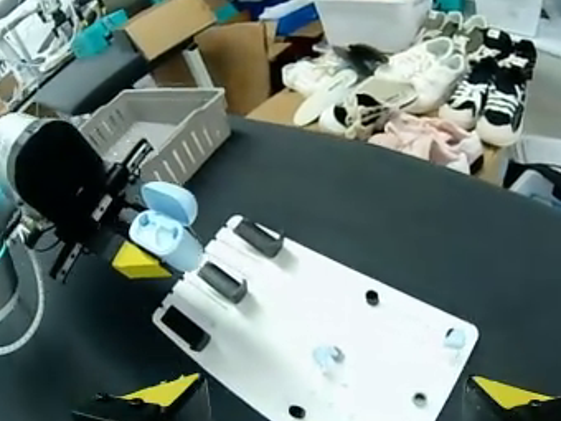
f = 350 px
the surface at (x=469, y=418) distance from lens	0.078 m.
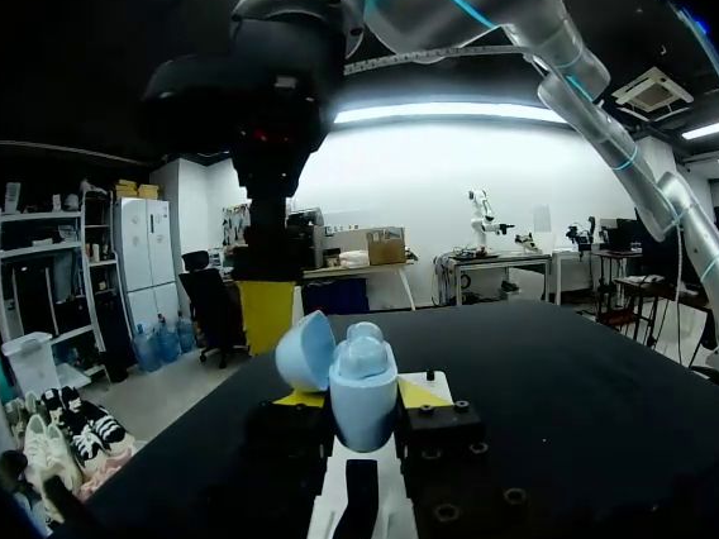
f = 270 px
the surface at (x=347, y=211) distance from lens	3.152 m.
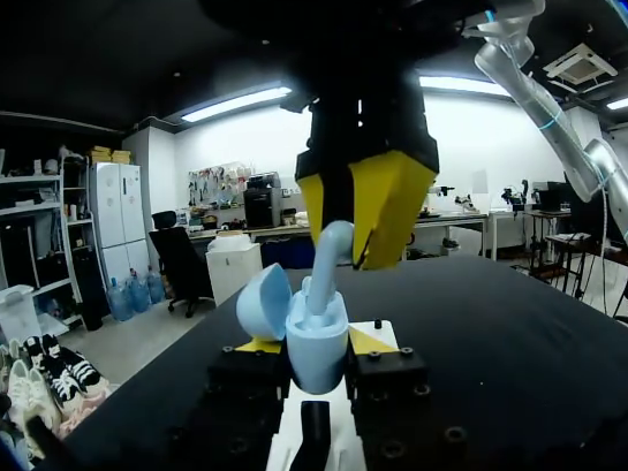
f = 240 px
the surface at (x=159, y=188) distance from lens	3.074 m.
